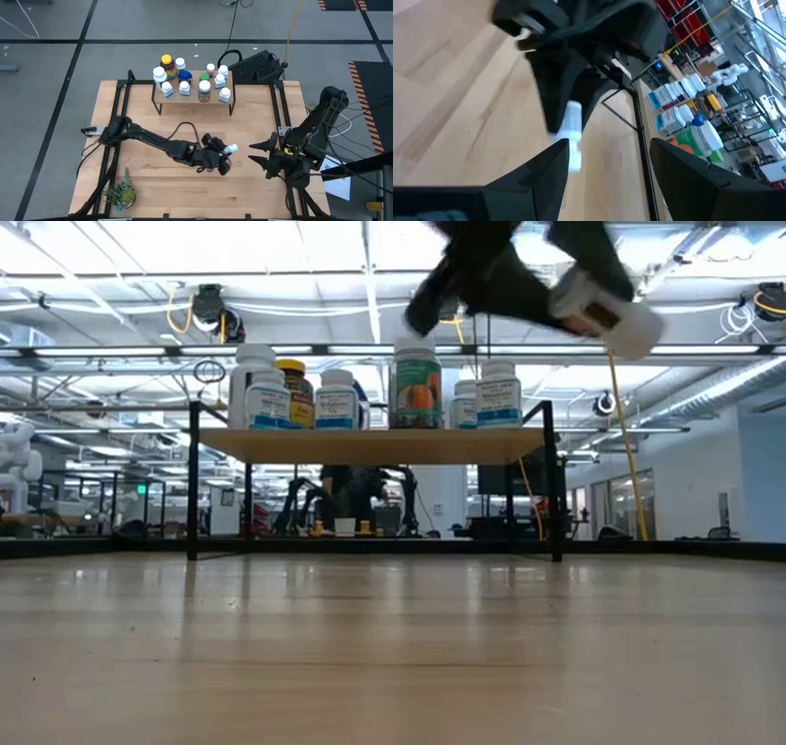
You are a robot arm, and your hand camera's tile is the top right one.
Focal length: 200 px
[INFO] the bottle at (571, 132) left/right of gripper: left
